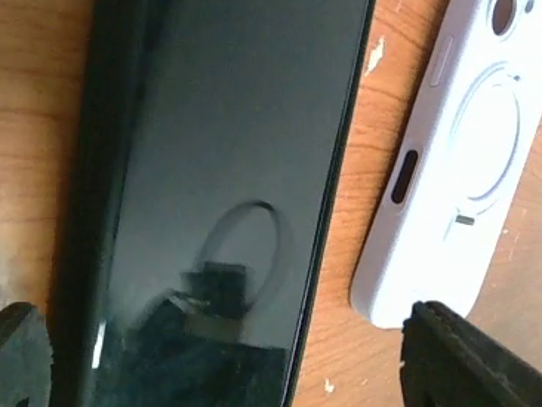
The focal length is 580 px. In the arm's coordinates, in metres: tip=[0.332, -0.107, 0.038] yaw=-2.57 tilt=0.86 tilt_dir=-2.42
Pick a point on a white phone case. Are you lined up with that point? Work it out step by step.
White phone case: pixel (516, 5)
Where the gripper would land, going straight down: (144, 291)
Error right in the picture ≈ 0.161 m
Error up in the picture ≈ 0.040 m
Picture right, in the arm's axes = (cos(yaw), sin(yaw)) = (cos(-2.57), sin(-2.57)) = (-0.841, -0.541)
Picture up, in the arm's axes = (-sin(yaw), cos(yaw)) = (0.541, -0.841)
Move = error right × picture right + error up × picture up = 0.161 × (-0.841, -0.541) + 0.040 × (0.541, -0.841) = (-0.114, -0.121) m
Target = tip + move = (0.332, -0.107) + (-0.114, -0.121) = (0.218, -0.228) m
Distance to move = √((-0.114)² + (-0.121)²) = 0.166 m
Lined up (within 0.02 m)? 0.166 ≥ 0.02, so no
